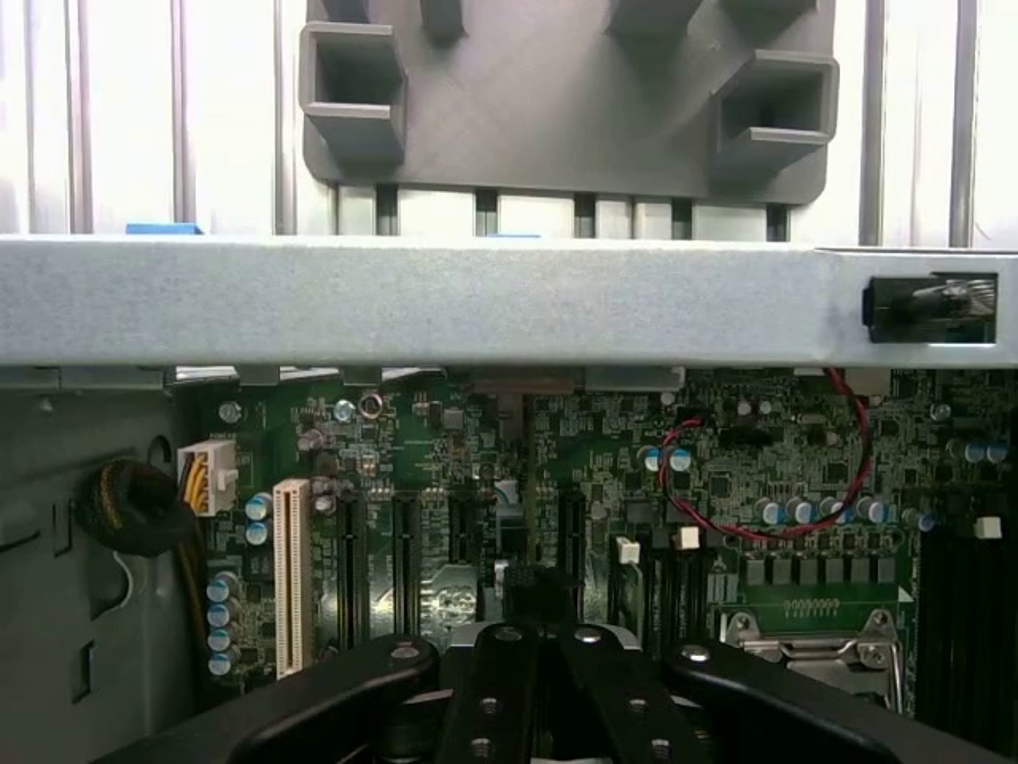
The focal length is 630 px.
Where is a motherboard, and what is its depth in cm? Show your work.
Position in the image: (433, 484)
Edge pixels: (206, 536), (922, 542)
Size in the image = sqrt((922 - 206)^2 + (542 - 536)^2) = 716 px
Physical size: about 27.4 cm
Depth = focal length * physical size / size in the image = 630 * 27.4 / 716 = 24.1 cm
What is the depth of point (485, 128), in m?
0.245
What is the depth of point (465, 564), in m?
0.234
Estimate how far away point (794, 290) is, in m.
0.085
